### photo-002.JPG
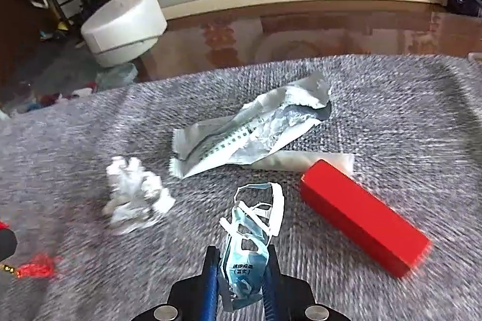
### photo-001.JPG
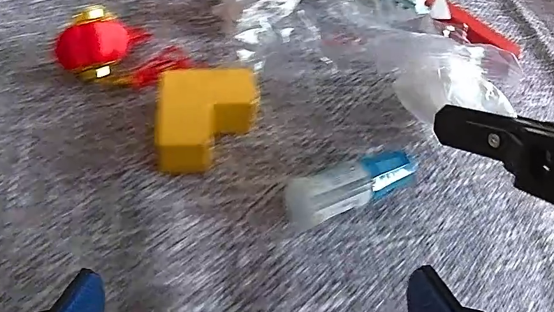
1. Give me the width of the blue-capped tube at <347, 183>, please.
Best guess: 1.8 cm.
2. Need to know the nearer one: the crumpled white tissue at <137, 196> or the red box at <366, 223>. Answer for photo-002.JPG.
That would be the red box.
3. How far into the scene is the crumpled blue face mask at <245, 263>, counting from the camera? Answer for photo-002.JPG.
The depth is 11.3 cm.
